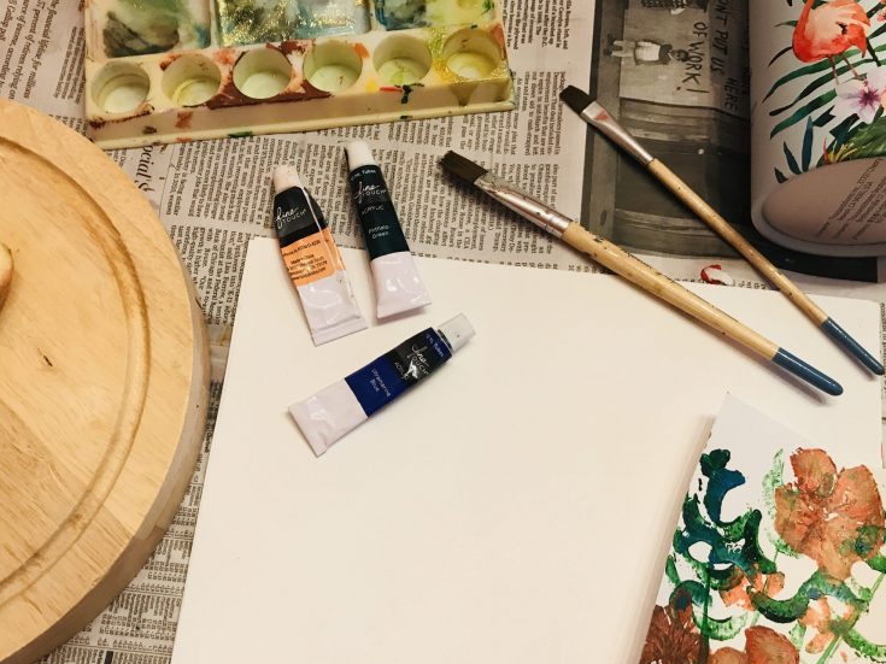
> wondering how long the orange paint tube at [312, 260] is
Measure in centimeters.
8.1 centimeters.
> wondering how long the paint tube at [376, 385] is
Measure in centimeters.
8.5 centimeters.
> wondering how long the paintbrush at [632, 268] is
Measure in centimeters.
20.3 centimeters.
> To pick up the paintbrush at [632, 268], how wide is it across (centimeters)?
1.0 centimeters wide.
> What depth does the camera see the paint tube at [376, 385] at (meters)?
I'd say 0.485 meters.
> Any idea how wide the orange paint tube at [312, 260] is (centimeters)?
Probably around 2.3 centimeters.
